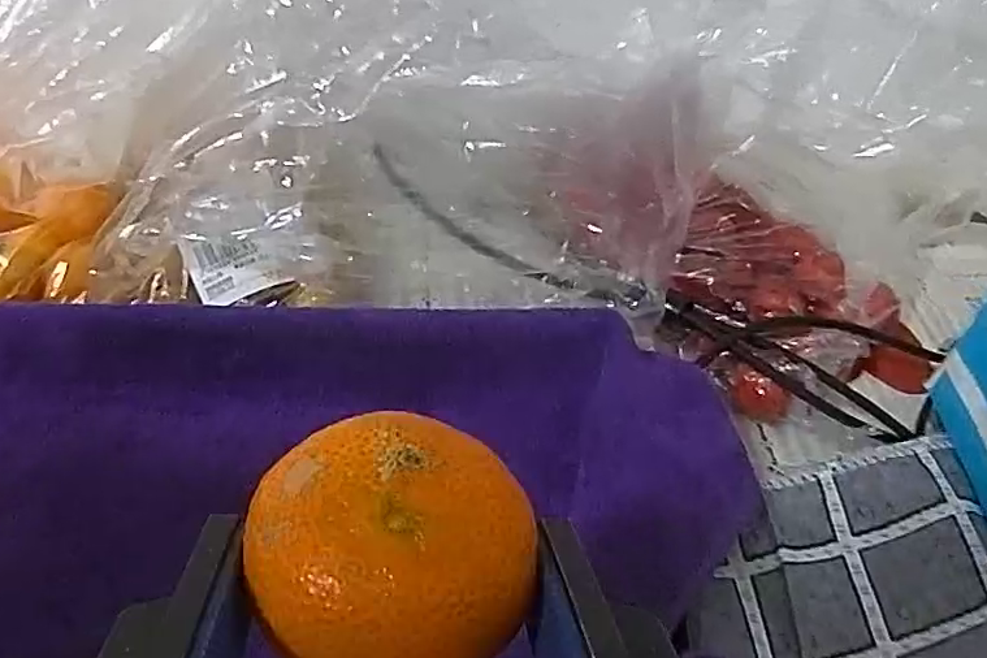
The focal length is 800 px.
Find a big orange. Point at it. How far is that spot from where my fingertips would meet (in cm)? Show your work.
Where the fingertips would meet: pixel (396, 557), depth ≈ 12.9 cm
Big orange: pixel (390, 554), depth ≈ 9.5 cm
Ahead = object depth - fingertip depth = 9.5 - 12.9 = -3.4 cm
Right of the fingertips ≈ -0.1 cm
Down from the fingertips ≈ -1.0 cm
Distance = √(ahead² + right² + down²) = √((-3.4)² + (-0.1)² + (-1.0)²) = 3.5 cm
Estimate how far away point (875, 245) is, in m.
0.301
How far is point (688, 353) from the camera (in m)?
0.270
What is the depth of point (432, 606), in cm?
9.3
